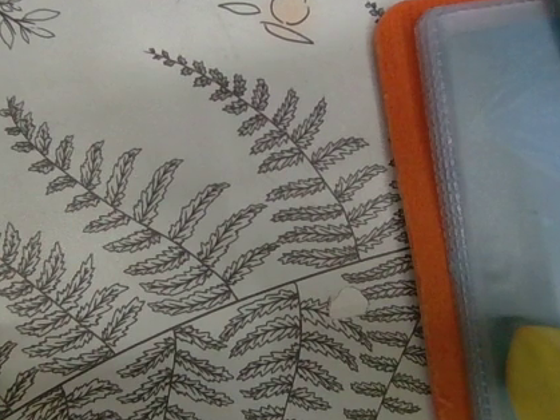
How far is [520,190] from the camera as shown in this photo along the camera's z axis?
3.71 inches

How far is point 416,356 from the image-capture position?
4.14 inches

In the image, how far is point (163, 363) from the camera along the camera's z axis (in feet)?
0.323

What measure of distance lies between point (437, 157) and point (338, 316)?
0.035m

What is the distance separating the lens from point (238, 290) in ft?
0.327

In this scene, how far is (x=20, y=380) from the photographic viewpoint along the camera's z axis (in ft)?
0.312

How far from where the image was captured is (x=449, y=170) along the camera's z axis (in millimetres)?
95

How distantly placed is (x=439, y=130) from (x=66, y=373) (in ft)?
0.267

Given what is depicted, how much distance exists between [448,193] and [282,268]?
0.033m

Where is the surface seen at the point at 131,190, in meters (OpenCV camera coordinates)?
(-0.028, -0.004, 0.096)

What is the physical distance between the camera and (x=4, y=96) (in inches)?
3.62

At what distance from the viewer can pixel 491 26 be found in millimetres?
92

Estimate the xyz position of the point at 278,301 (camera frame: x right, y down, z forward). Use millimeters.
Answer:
(0, 17, 101)

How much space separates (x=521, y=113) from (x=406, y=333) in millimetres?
46

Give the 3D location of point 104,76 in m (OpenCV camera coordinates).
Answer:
(-0.033, -0.025, 0.094)

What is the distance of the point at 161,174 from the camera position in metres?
0.097
